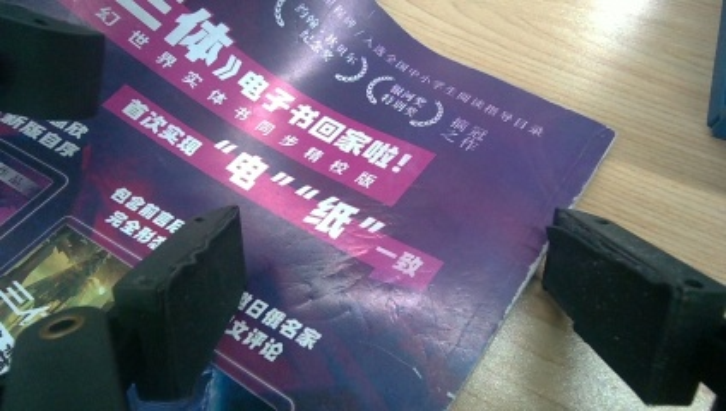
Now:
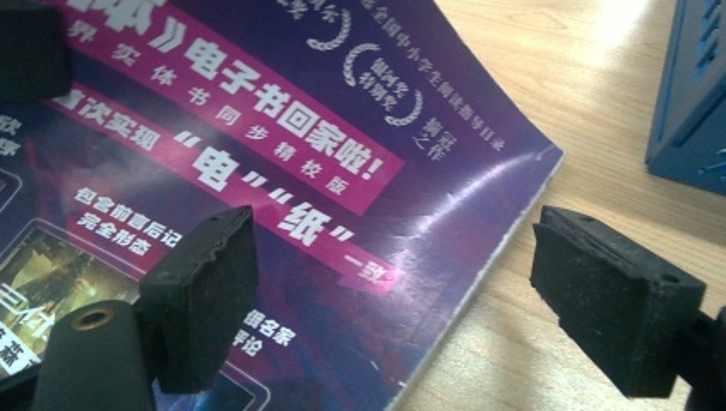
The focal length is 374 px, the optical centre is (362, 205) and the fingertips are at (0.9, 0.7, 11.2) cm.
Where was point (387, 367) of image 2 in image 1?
[432, 375]
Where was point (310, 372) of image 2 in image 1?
[341, 380]
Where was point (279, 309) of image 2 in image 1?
[303, 307]
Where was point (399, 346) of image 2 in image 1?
[445, 350]
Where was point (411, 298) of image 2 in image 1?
[455, 294]
